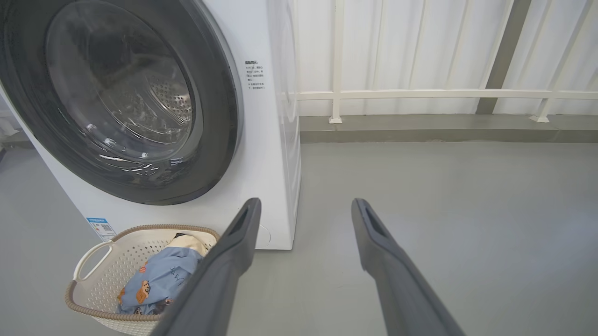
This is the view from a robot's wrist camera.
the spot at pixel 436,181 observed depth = 855 millimetres.
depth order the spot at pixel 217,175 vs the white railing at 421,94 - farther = The white railing at 421,94.
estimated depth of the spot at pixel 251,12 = 340 millimetres.
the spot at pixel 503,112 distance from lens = 1191 millimetres.
